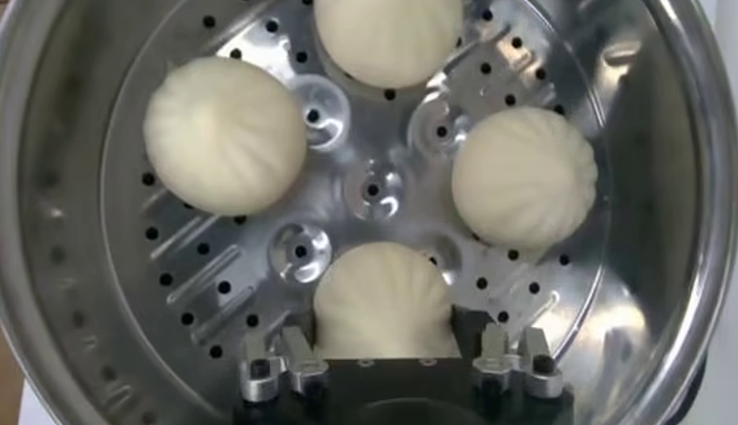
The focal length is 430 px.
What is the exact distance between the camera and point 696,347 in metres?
0.18

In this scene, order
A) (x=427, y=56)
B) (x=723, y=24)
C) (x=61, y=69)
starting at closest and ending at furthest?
(x=61, y=69) → (x=427, y=56) → (x=723, y=24)

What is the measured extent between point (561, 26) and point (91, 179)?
0.25 meters

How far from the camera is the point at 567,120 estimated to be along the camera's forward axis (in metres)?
0.23

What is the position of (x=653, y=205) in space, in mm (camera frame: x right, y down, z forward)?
(134, -3, 201)

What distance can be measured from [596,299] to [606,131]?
8.9 cm

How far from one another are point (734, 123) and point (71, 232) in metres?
0.29

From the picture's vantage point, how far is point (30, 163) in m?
0.17

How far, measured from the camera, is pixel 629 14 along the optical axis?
0.20 m

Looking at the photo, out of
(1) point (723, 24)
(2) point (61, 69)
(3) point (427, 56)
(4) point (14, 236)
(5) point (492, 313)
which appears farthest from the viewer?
(1) point (723, 24)

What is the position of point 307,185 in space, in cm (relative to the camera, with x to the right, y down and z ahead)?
(-3.3, -1.4, 23.1)

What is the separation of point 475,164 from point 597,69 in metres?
0.08

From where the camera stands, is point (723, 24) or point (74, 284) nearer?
point (74, 284)

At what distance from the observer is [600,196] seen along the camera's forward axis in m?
0.23

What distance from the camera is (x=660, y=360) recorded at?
0.18 metres

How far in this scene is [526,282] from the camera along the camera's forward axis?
0.24 metres

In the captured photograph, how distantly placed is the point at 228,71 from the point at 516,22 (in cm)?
15.6

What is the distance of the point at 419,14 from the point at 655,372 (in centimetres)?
18.9

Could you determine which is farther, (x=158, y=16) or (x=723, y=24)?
(x=723, y=24)

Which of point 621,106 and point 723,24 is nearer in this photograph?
point 621,106

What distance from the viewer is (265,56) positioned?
0.23 m

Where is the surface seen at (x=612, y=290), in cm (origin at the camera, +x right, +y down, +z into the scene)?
(12.5, 4.0, 21.9)

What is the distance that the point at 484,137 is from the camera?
218mm
